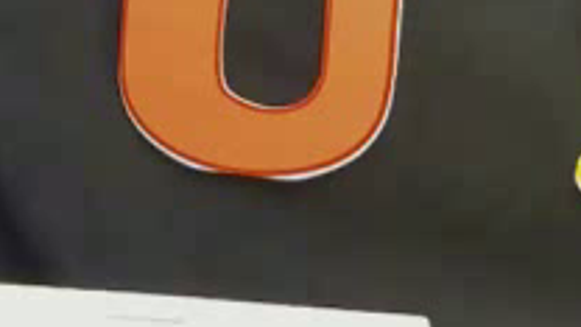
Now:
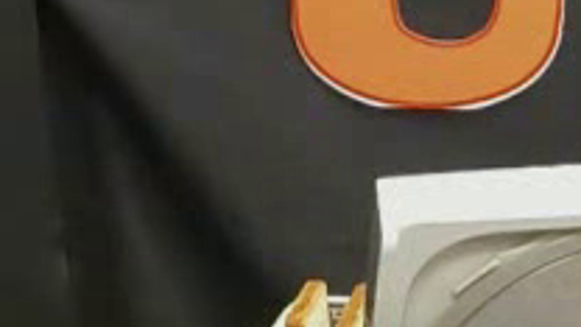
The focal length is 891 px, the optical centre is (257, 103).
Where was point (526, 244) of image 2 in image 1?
out of view
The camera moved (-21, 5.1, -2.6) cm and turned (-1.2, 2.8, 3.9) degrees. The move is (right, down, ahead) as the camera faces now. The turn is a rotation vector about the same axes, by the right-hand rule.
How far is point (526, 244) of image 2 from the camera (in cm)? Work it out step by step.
Same point in image 1: out of view, so can't triangulate
Depth ≈ 34.2 cm
